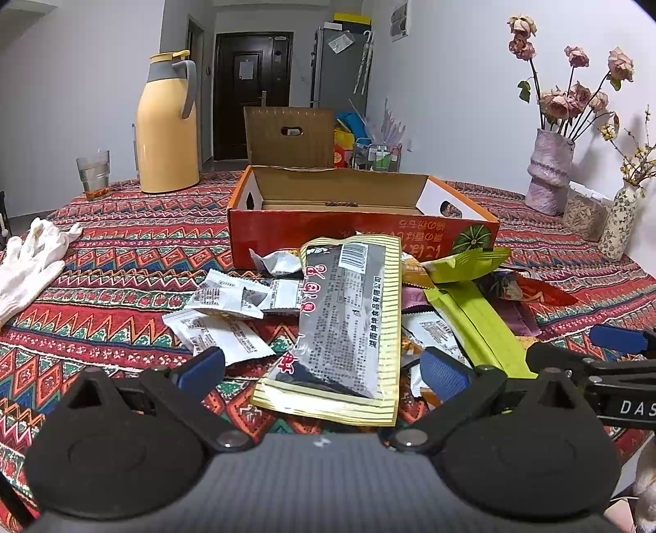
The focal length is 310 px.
[request] Estimate how far from the lens point (346,90) is. Answer in centimeters. A rough figure will do. Digits only.
[reply] 272
[request] Estimate how far from the lens point (454,237) is. Answer in centimeters. A rough figure will do. Digits only.
[reply] 34
[request] Estimate how far from the lens point (557,99) is. Answer in centimeters. A rough figure will do. Digits only.
[reply] 46
[request] Estimate how far from the lens point (206,54) is. Answer in centimeters. A rough figure will do. Digits only.
[reply] 332
